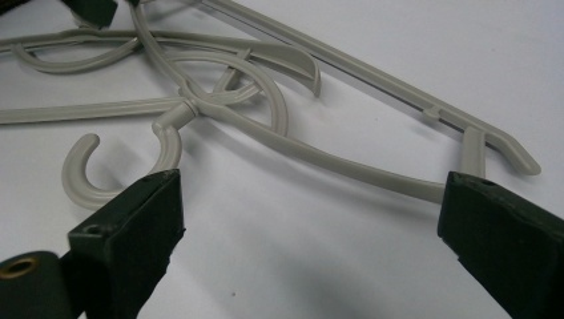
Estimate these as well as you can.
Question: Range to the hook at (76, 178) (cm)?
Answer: 17.3

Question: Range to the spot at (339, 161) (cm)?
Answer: 17.0

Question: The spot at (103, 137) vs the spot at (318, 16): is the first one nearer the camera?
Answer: Yes.

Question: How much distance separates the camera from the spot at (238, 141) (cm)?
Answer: 19.1

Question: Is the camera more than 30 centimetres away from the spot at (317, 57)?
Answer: No.

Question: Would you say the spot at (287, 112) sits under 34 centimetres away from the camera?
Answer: Yes.

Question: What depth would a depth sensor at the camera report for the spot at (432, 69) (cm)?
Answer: 21.1

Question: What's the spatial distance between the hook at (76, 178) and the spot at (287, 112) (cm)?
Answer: 13.8

